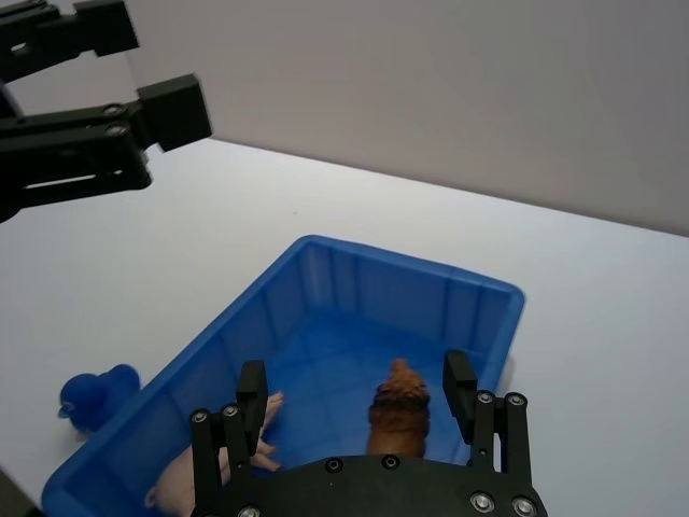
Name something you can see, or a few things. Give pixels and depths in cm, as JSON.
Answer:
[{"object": "box floor", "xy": [323, 357], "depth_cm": 33.2}, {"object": "brown doll", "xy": [399, 404], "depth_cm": 22.6}]

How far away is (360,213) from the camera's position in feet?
1.62

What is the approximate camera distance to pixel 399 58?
1.566 ft

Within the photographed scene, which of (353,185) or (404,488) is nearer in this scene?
(404,488)

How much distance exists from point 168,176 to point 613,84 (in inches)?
21.44

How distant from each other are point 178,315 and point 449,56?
15.05 inches

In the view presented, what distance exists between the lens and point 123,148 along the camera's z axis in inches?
4.63

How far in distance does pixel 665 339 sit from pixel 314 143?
46.6cm

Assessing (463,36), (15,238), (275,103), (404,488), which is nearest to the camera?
(404,488)

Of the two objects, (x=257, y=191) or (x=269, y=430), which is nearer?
(x=269, y=430)

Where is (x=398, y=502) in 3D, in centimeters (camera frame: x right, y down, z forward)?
(1.3, 5.8, 10.1)

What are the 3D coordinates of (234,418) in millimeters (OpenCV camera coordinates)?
(-37, 55, 145)

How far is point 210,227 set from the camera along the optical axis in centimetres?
49.6

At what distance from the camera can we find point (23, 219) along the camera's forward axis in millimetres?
538

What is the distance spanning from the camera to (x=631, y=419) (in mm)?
277

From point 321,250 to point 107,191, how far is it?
22.2 centimetres

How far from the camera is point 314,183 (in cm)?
55.8

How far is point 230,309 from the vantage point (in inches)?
11.32
